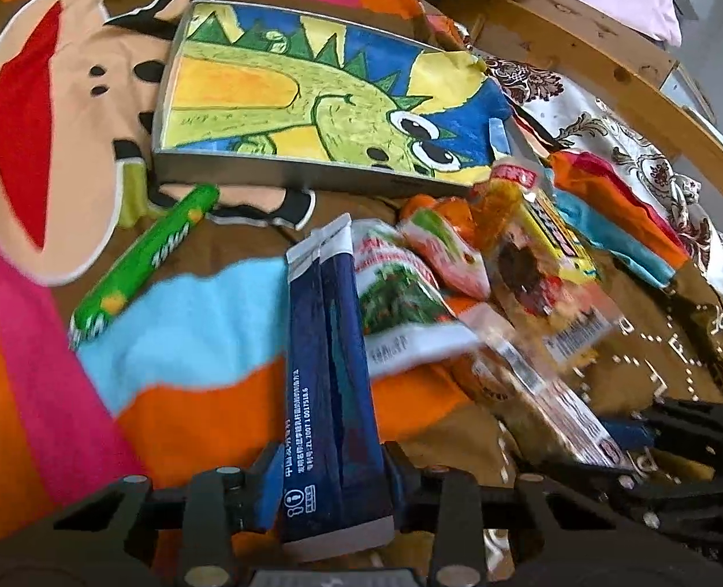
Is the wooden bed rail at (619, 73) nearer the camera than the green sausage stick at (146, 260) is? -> No
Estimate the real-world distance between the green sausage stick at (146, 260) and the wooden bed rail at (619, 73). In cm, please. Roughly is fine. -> They're about 68 centimetres apart.
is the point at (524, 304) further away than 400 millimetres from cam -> No
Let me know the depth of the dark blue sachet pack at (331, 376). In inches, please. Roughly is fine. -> Around 6 inches.
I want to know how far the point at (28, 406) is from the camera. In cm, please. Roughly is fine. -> Close to 12 centimetres.
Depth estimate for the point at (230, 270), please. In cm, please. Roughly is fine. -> Depth: 23 centimetres.
